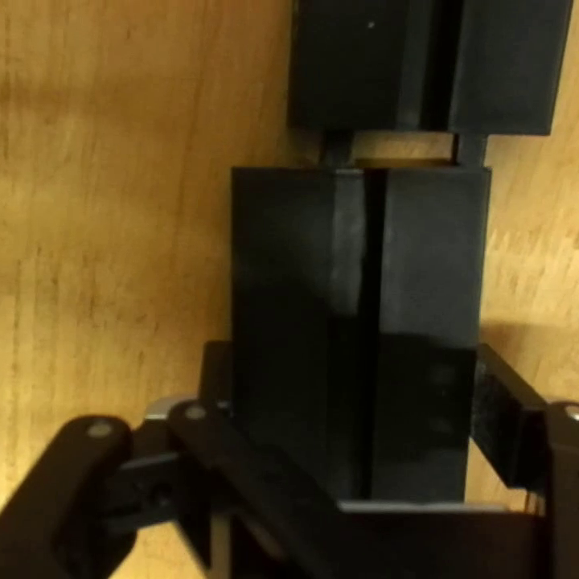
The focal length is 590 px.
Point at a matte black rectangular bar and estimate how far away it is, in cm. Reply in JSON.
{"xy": [438, 195], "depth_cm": 13.6}
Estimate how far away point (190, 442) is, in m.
0.110
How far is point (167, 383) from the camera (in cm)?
17.5
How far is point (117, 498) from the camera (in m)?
0.110
